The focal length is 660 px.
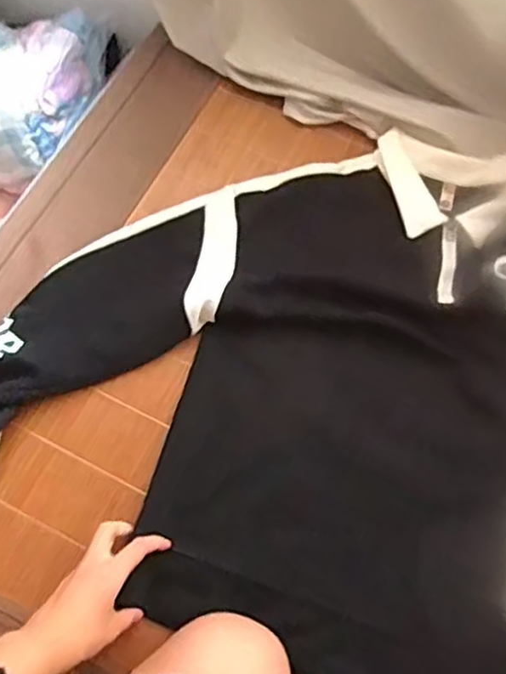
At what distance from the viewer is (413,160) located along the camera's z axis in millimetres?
817

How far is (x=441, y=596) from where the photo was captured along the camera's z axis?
0.636 m

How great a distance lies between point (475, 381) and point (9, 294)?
536 mm

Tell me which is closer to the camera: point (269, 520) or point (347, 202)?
point (269, 520)

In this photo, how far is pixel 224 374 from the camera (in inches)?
27.69

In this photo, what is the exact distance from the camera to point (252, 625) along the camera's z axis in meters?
0.583

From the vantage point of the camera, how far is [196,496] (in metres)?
0.673

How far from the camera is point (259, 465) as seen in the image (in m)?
0.681

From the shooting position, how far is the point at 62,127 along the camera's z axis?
0.944 metres

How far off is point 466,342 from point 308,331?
162mm

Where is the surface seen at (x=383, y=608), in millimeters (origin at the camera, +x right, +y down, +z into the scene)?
(128, 263, 645)

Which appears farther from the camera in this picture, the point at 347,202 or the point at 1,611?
the point at 347,202

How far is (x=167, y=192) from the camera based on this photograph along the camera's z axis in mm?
818

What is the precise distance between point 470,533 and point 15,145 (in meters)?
0.761

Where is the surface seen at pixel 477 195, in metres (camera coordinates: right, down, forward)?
(0.280, -0.175, 0.805)

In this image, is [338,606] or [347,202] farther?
[347,202]

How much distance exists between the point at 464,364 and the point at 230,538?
293 millimetres

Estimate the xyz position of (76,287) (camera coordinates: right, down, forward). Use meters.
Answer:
(-0.194, -0.055, 0.735)

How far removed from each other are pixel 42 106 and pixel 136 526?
58.7cm

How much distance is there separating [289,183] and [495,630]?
52.8 cm

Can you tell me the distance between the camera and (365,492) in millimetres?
673
